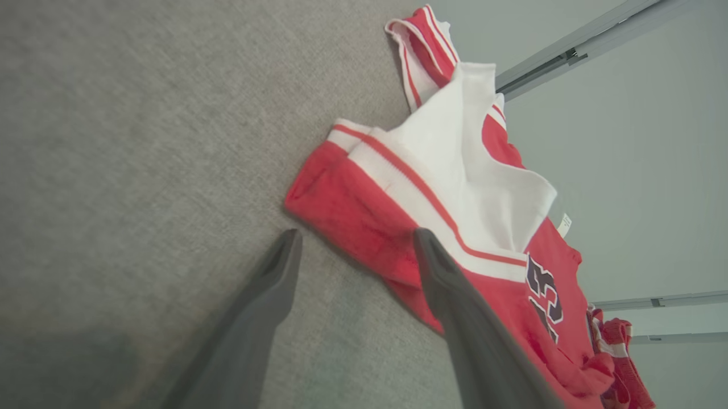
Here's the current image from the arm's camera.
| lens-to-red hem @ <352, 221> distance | 10 centimetres |
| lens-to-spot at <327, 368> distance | 9 centimetres |
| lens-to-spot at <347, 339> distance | 10 centimetres |
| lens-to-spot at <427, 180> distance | 11 centimetres |
